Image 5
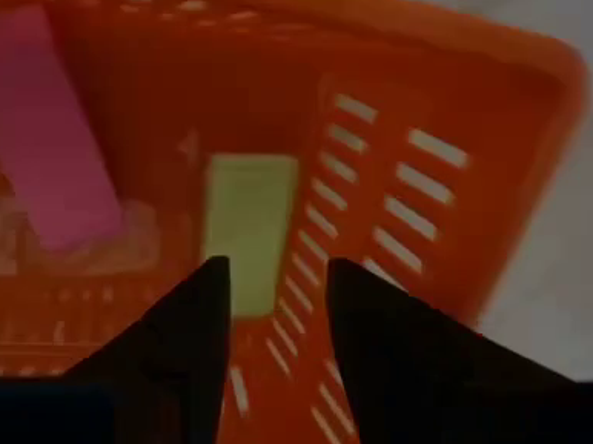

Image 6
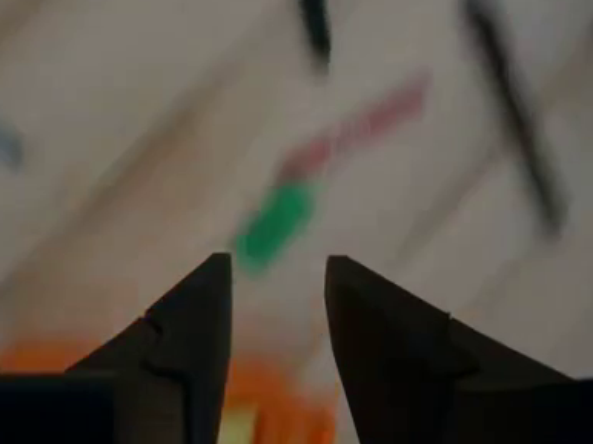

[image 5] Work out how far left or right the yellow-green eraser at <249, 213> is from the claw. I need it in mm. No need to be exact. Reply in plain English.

Roughly 8 mm to the left.

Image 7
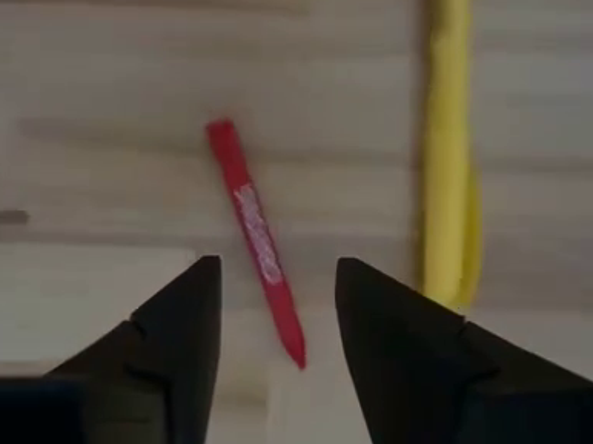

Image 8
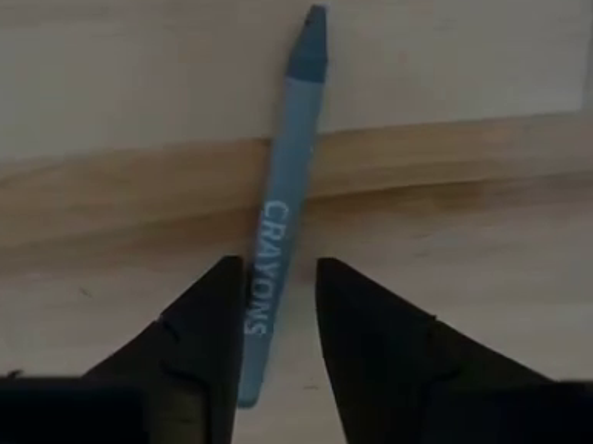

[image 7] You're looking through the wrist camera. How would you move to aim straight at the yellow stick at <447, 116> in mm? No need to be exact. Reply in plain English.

Roughly 49 mm to the right and 29 mm up.

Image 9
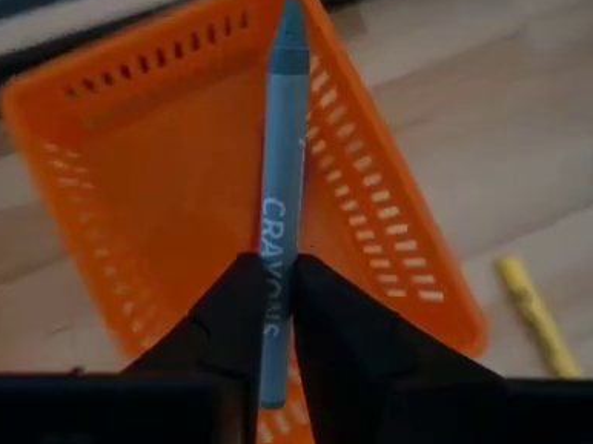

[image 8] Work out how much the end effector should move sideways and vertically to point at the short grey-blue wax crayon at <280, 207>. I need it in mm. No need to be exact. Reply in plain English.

Move 2 mm to the left and 17 mm up to align with the short grey-blue wax crayon at <280, 207>.

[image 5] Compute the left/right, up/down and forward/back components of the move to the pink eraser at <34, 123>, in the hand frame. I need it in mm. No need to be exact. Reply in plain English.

You'd move 55 mm to the left, 33 mm up and 11 mm forward.

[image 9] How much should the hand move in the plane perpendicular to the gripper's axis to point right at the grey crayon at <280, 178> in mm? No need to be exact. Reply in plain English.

2 mm to the left and 26 mm up, then it's aligned.

